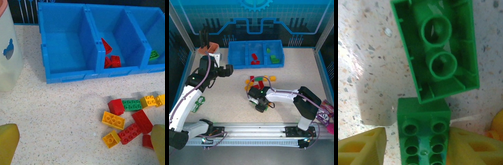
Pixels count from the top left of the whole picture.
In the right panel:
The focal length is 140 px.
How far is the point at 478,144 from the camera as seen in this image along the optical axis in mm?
72

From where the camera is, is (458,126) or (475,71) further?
(458,126)

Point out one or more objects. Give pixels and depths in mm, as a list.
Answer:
- green studded brick (422, 137): 83 mm
- upturned green brick (438, 48): 67 mm

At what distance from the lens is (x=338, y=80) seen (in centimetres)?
8.2

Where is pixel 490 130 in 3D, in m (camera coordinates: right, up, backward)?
(0.057, -0.039, -0.112)

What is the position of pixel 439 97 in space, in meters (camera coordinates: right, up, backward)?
(0.010, -0.008, -0.069)

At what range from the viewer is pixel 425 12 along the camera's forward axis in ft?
0.210

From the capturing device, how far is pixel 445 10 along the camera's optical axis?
7.1cm

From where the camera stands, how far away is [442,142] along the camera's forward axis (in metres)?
0.082

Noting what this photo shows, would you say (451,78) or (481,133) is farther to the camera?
(481,133)

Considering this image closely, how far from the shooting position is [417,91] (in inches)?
2.58

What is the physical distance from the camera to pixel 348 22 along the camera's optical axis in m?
0.071

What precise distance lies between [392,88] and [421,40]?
36 mm

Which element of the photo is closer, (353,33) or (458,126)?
(353,33)

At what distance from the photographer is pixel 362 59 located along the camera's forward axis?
0.079 m

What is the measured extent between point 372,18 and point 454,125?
93 mm

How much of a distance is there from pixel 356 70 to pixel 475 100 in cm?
8.4

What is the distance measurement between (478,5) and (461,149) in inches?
3.01
